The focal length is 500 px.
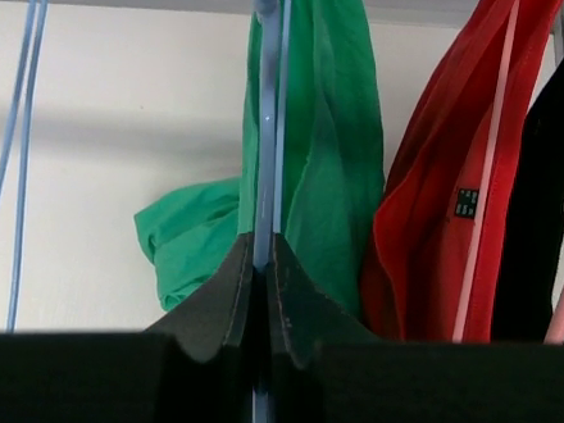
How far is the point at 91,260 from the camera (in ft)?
1.79

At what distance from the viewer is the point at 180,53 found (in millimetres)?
595

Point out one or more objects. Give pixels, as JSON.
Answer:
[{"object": "blue wire hanger", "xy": [265, 130]}]

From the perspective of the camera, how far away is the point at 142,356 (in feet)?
0.11

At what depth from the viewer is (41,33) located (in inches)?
23.88

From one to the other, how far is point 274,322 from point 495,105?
8.45 inches

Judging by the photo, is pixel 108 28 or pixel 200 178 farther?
pixel 108 28

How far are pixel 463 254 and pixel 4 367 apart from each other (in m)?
0.26

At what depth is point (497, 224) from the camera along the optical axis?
258 millimetres

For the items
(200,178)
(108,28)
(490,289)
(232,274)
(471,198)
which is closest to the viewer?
(232,274)

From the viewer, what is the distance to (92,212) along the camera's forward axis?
0.56 meters

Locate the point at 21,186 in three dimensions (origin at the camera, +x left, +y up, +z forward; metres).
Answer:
(0.301, 0.029, 0.564)

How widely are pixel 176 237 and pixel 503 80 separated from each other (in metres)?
0.32

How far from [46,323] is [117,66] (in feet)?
1.01

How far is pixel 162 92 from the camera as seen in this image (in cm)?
58.5

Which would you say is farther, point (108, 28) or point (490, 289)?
point (108, 28)

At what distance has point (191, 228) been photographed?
1.547 feet

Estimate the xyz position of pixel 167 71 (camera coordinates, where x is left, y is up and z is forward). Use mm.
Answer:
(138, 169, 591)
